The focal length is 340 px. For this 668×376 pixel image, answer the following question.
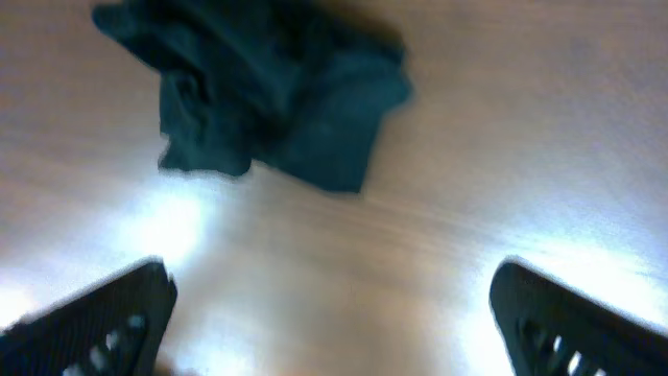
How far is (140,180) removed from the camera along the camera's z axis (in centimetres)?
38.4

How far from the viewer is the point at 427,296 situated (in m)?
0.31

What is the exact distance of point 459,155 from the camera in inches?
10.36

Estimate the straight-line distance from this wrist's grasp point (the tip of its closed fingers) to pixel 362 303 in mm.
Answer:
261

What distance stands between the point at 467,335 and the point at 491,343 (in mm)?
21

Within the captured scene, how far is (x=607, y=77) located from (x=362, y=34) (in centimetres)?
16.6

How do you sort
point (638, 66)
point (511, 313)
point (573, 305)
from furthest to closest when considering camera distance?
point (638, 66), point (511, 313), point (573, 305)

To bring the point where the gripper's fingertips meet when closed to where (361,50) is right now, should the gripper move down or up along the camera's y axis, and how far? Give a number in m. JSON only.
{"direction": "up", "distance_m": 0.125}

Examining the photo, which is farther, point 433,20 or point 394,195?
point 394,195

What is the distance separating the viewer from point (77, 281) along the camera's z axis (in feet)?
1.62

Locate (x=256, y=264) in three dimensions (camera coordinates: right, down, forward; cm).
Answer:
(-8.1, 8.5, 36.9)

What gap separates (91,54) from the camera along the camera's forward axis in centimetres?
34.7

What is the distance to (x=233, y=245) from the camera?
0.37 metres

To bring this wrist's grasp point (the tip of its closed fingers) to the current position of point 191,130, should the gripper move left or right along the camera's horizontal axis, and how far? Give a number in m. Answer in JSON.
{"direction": "left", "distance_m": 0.093}

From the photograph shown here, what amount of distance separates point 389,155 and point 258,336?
27.9cm

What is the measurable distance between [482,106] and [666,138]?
11.4 centimetres

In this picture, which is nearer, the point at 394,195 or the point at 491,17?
the point at 491,17

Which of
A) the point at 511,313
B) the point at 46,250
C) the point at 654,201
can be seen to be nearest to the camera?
the point at 511,313

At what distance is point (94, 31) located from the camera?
0.34 m

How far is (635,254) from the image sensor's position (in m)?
0.25

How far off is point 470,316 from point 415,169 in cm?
14.7

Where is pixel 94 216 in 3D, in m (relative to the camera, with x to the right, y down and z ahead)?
(-0.304, 0.038, 0.431)

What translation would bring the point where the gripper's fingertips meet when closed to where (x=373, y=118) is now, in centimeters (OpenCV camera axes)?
(3.1, -8.5, 15.3)

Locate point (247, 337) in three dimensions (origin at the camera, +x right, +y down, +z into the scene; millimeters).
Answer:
(-102, 186, 415)

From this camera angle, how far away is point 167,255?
411 millimetres

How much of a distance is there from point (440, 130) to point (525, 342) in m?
0.20
